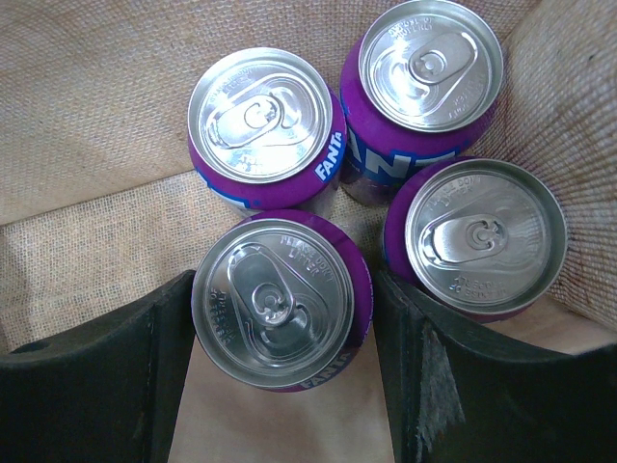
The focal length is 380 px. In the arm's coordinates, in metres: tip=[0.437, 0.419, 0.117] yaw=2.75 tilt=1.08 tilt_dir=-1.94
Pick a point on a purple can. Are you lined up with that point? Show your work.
Purple can: pixel (275, 304)
Going straight down, the gripper lands at: (288, 277)
Gap right in the image: about -0.002 m
Gap up in the image: about -0.011 m
Image right, in the arm's axes = (cos(yaw), sin(yaw)) = (cos(2.75), sin(2.75)) = (-0.924, 0.382)
Image up, in the arm's axes = (-sin(yaw), cos(yaw)) = (-0.382, -0.924)
Move = gap right * image right + gap up * image up = -0.002 * (-0.924, 0.382) + (-0.011) * (-0.382, -0.924) = (0.006, 0.009) m
Goal = tip + move = (0.437, 0.419) + (0.006, 0.009) = (0.443, 0.428) m
Length of the move = sqrt(0.006^2 + 0.009^2) = 0.011 m
Lined up (within 0.02 m)? 0.011 < 0.02, so yes
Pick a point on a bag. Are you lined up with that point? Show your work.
Bag: pixel (87, 106)
Going straight down, the gripper lands at: (288, 277)
Gap right in the image: about -0.091 m
Gap up in the image: about 0.076 m
Image right, in the arm's axes = (cos(yaw), sin(yaw)) = (cos(2.75), sin(2.75)) = (-0.924, 0.382)
Image up, in the arm's axes = (-sin(yaw), cos(yaw)) = (-0.382, -0.924)
Move = gap right * image right + gap up * image up = -0.091 * (-0.924, 0.382) + 0.076 * (-0.382, -0.924) = (0.055, -0.105) m
Goal = tip + move = (0.437, 0.419) + (0.055, -0.105) = (0.492, 0.314) m
Length of the move = sqrt(0.055^2 + (-0.105)^2) = 0.119 m
Lined up (within 0.02 m)? 0.119 >= 0.02, so no
